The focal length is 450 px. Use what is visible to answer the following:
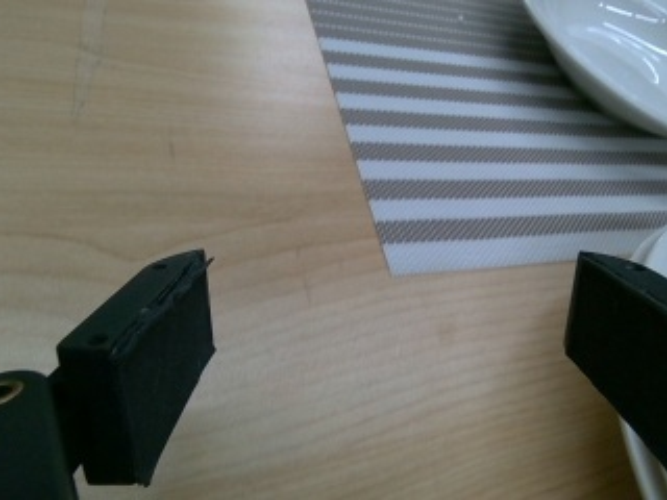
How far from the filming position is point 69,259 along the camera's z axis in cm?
14.9

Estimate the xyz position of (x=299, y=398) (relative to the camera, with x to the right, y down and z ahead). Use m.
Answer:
(-0.011, 0.047, 0.144)

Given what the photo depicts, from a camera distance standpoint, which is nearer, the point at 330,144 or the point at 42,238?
the point at 42,238

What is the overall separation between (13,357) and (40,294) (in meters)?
0.02

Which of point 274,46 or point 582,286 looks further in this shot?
point 274,46

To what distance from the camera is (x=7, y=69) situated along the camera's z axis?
182 mm

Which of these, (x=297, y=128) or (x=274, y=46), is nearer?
(x=297, y=128)

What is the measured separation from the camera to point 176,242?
0.16m

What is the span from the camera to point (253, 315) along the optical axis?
0.507 ft

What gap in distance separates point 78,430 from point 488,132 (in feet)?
0.76

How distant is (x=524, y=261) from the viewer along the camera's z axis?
199 millimetres

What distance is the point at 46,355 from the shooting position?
133 mm

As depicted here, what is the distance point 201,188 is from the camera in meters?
0.18

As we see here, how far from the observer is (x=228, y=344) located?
5.80 inches

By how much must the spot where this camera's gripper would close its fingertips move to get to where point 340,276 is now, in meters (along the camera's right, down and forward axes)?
(-0.011, 0.002, 0.058)

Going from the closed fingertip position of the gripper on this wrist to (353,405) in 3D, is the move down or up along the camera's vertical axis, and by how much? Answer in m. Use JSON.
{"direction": "down", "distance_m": 0.043}

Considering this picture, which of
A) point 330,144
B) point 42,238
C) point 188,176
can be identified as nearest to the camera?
point 42,238

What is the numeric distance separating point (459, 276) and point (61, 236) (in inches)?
5.78

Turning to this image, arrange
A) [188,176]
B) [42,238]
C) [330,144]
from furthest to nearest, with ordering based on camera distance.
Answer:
[330,144] → [188,176] → [42,238]

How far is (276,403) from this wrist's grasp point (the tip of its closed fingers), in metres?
0.06

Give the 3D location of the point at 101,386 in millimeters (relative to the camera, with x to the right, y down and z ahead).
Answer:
(-32, 19, 64)

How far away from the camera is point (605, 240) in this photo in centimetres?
22.1

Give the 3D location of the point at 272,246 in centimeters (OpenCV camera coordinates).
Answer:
(-2.3, -0.1, 17.1)

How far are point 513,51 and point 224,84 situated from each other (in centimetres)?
20.2

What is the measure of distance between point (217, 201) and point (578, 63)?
210mm

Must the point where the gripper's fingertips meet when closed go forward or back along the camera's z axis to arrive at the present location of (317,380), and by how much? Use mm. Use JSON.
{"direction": "forward", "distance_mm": 36}

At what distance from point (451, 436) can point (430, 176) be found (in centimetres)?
11.6
